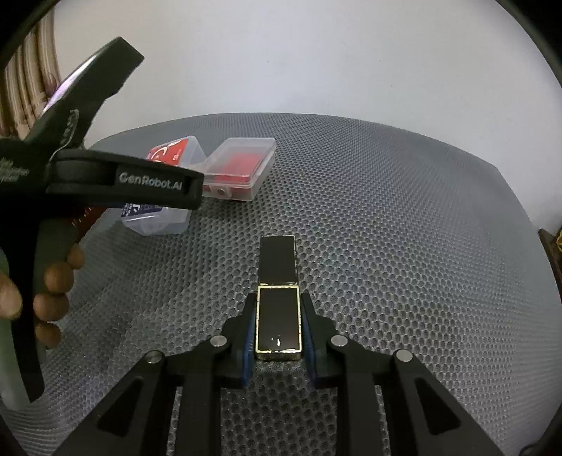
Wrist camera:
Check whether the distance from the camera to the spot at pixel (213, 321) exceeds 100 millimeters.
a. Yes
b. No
a. Yes
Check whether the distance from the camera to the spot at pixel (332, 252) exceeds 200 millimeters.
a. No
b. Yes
a. No
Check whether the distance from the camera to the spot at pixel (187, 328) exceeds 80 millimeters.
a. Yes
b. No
a. Yes
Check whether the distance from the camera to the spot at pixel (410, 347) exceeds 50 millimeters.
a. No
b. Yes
b. Yes
